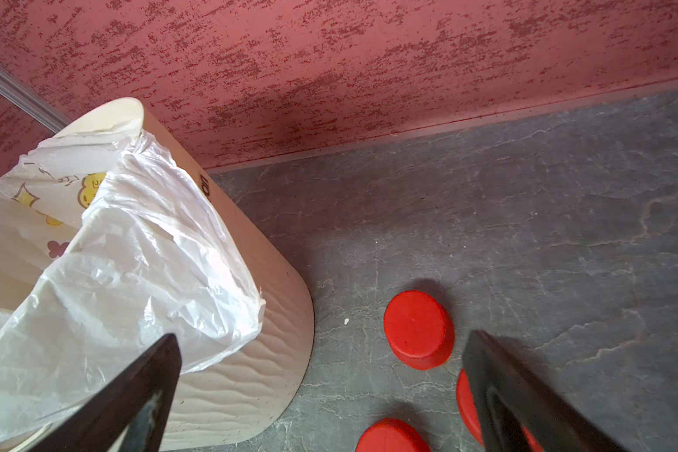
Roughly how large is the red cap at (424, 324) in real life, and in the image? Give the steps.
Actual span: about 6.6 cm
Opposite edges: (394, 354), (442, 307)
Span in pixels = sqrt((442 - 394)^2 + (354 - 307)^2) = 67 px
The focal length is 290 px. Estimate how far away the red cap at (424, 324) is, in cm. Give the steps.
Distance = focal length * actual span / span in pixels = 290 * 6.6 / 67 = 28.6 cm
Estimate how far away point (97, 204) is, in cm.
15.5
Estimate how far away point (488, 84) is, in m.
0.42
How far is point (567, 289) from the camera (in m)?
0.29
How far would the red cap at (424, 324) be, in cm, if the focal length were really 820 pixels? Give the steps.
Distance = focal length * actual span / span in pixels = 820 * 6.6 / 67 = 80.8 cm
